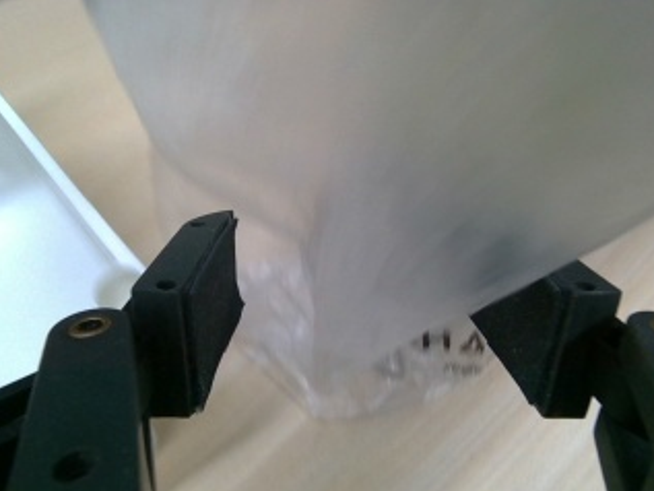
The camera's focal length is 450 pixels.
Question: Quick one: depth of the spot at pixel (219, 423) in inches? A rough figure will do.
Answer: roughly 8 in

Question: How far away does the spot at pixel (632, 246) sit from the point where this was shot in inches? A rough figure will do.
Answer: roughly 9 in

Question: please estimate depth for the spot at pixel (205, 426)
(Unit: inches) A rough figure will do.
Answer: roughly 8 in

